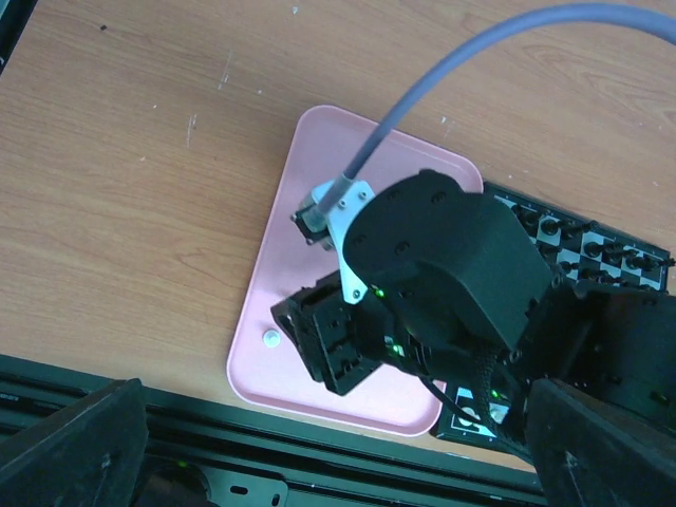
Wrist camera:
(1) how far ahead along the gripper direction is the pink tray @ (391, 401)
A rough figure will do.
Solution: approximately 24 cm
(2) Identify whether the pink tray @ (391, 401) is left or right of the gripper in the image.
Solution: right
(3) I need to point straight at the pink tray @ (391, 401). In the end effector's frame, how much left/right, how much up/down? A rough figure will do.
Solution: 6 cm to the right / 24 cm down
